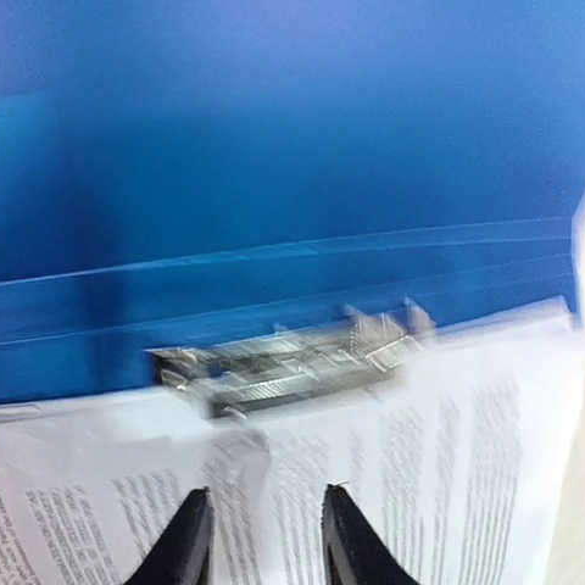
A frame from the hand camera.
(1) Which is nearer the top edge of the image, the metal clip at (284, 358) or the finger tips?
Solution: The metal clip at (284, 358).
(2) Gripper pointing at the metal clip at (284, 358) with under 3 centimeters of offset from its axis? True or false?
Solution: True.
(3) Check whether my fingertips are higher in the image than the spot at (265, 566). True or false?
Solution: True.
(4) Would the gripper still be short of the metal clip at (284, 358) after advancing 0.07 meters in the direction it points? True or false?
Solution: False.
